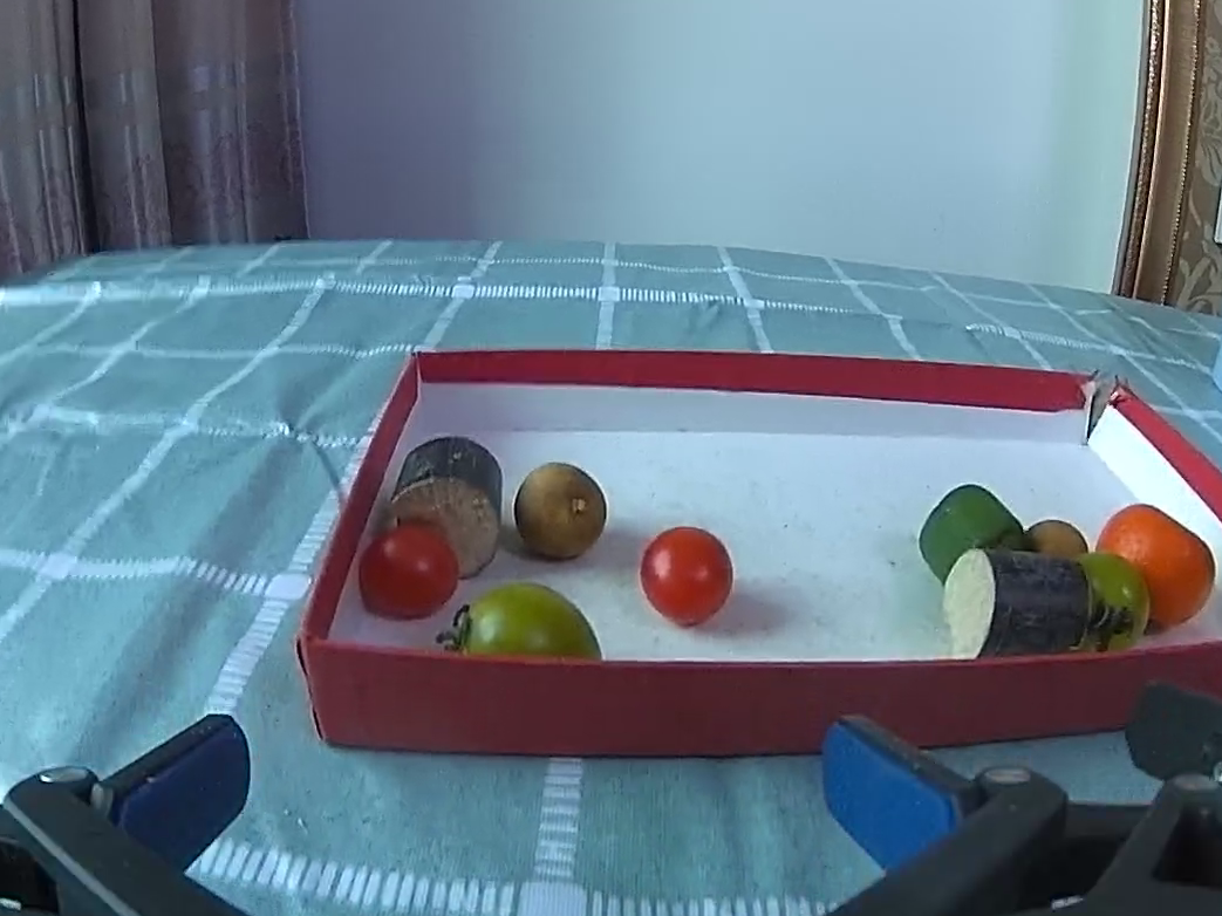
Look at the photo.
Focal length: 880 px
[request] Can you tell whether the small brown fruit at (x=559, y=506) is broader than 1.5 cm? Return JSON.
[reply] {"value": true}
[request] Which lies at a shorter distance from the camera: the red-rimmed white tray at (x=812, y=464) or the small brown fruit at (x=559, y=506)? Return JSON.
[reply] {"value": "small brown fruit"}
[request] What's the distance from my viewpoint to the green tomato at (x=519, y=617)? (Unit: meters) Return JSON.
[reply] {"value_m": 0.204}
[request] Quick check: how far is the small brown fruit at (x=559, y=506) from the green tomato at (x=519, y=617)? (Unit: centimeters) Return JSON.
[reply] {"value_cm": 6.7}
